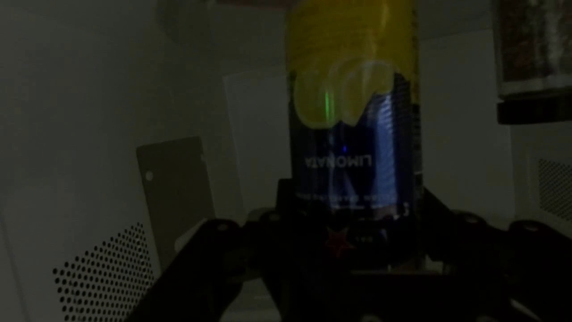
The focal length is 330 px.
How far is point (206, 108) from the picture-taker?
376 millimetres

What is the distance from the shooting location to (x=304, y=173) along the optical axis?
0.449 ft

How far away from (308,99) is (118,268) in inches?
6.49

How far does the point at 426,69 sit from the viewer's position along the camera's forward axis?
1.342ft

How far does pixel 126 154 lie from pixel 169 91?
0.294ft

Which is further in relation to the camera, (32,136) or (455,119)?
(455,119)

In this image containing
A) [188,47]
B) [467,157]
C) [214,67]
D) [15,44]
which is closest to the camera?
[15,44]

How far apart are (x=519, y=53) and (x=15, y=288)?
0.267m

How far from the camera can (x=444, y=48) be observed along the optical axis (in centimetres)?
40.0

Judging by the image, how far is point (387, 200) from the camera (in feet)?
0.418

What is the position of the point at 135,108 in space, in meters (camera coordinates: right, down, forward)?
(-0.112, -0.039, 0.241)

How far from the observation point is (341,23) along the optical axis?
0.126 m

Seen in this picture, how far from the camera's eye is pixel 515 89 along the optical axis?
0.583ft

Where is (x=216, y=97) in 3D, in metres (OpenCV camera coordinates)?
(-0.090, -0.080, 0.408)

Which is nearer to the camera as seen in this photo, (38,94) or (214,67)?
(38,94)

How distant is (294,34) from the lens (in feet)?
0.453

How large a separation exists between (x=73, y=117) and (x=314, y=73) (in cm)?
14.1

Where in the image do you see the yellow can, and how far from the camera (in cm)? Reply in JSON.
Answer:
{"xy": [352, 112], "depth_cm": 12.7}
